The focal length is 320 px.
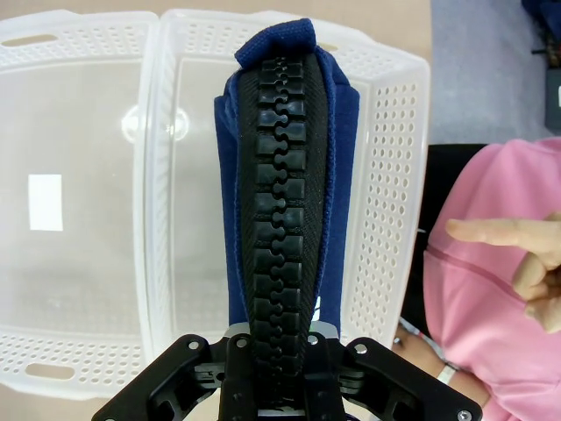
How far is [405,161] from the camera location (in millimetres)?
257

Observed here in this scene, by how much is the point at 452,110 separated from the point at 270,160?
1719mm

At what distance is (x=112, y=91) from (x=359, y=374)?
266 mm

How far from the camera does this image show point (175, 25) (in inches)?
7.17

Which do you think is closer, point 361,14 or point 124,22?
point 124,22

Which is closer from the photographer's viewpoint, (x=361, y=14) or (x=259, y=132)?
(x=259, y=132)

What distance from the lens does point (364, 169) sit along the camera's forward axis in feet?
1.007

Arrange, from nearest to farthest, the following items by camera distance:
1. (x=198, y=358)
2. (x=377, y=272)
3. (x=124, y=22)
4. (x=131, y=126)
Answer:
(x=198, y=358) < (x=124, y=22) < (x=131, y=126) < (x=377, y=272)

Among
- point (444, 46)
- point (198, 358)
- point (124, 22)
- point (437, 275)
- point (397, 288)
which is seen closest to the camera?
point (198, 358)

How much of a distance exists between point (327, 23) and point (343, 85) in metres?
0.112

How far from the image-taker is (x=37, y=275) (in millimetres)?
237

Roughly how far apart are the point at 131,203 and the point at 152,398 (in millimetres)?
207

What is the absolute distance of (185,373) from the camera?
95 millimetres

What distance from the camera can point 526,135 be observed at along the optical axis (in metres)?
1.694

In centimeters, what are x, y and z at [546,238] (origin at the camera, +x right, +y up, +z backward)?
(17.4, -1.4, -15.7)

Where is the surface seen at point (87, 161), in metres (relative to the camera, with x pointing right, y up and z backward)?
(-0.165, 0.047, -0.235)

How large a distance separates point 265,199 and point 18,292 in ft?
1.011

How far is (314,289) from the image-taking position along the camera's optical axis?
0.091m

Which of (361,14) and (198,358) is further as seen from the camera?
(361,14)

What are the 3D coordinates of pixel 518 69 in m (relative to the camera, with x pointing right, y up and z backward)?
(1.609, 0.993, -1.561)

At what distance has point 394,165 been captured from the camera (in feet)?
0.882

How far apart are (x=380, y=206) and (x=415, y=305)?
307 millimetres

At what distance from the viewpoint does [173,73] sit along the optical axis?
0.229m
